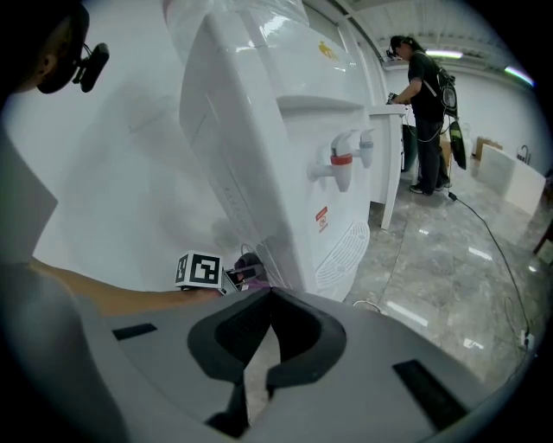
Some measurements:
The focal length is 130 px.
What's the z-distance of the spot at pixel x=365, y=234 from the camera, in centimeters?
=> Close to 28.7 cm.
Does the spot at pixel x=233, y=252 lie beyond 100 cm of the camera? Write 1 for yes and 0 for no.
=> 0
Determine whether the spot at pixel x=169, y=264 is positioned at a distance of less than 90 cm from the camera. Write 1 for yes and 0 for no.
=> 1
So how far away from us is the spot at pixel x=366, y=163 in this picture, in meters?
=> Looks like 0.188 m.
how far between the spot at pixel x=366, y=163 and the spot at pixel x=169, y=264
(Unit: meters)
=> roughly 0.671 m
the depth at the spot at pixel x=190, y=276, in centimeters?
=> 18.8 cm or so.
